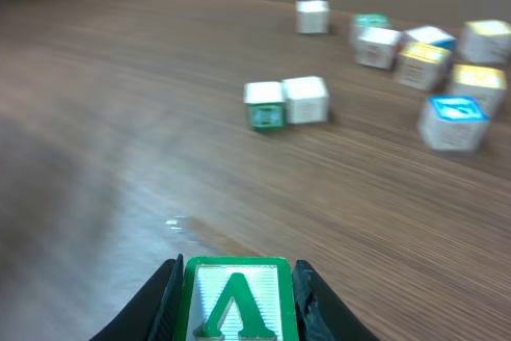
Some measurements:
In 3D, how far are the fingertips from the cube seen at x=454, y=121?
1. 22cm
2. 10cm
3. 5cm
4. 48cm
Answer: 1.
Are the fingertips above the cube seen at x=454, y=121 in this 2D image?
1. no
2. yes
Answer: 1.
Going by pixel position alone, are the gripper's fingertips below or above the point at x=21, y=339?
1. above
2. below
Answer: 1.
